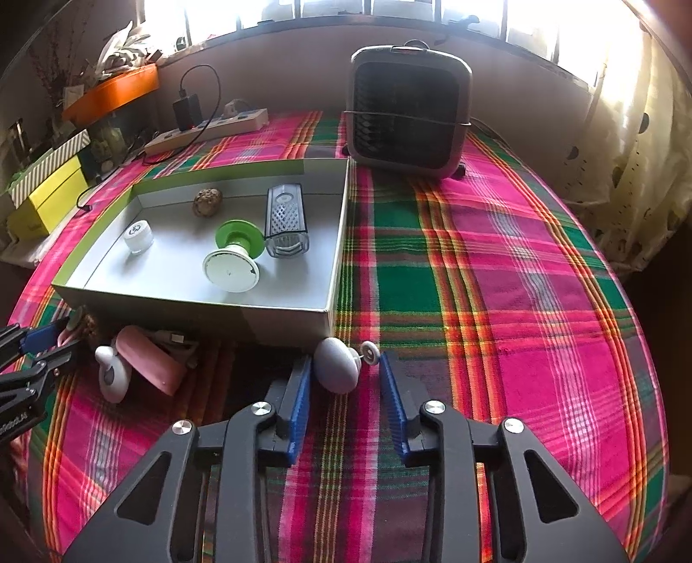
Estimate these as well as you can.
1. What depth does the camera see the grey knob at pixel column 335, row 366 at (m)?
0.108 m
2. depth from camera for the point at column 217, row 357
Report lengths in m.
0.130 m
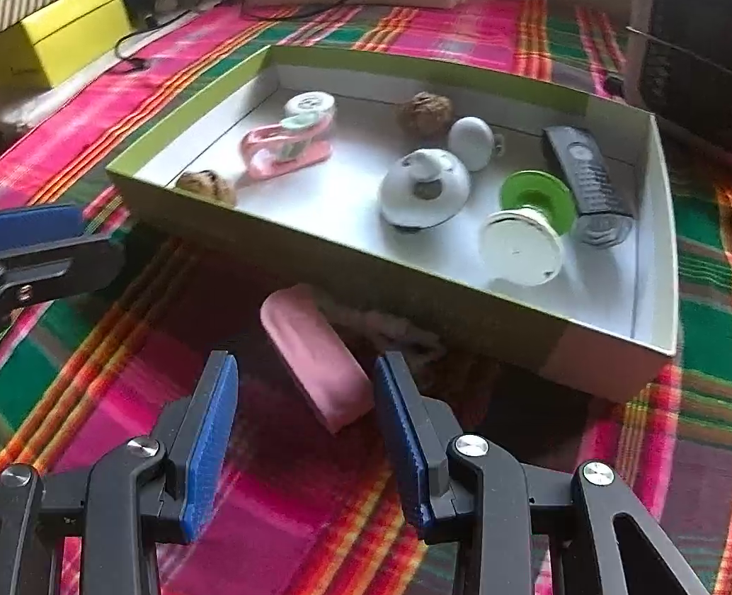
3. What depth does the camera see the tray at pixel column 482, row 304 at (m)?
0.126 m
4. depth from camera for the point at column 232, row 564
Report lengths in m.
0.112 m
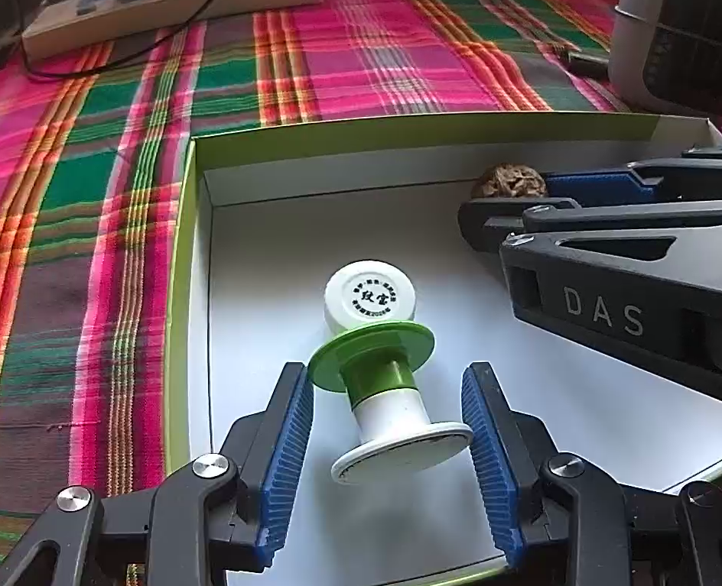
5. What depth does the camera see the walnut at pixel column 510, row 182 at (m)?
0.162 m
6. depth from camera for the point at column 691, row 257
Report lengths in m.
0.061 m
